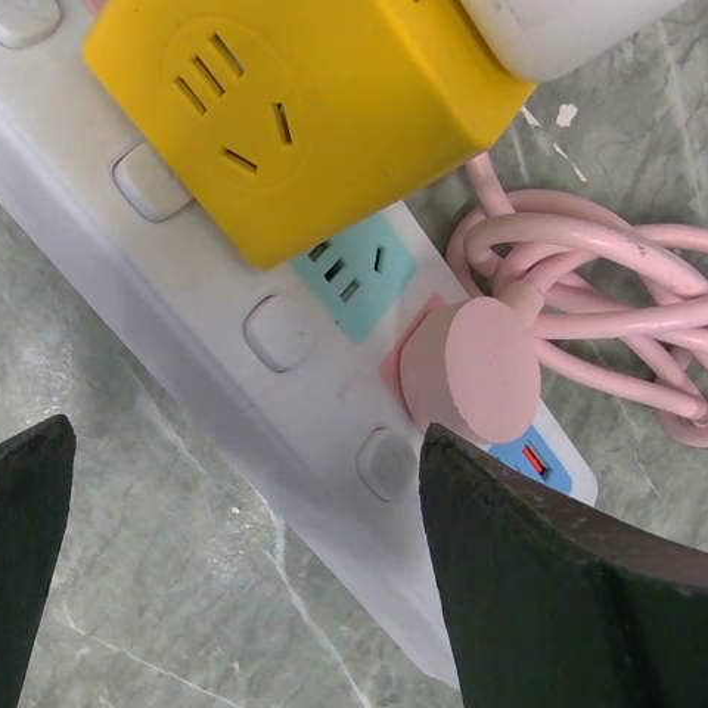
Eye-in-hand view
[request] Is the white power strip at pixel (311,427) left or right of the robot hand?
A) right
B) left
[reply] A
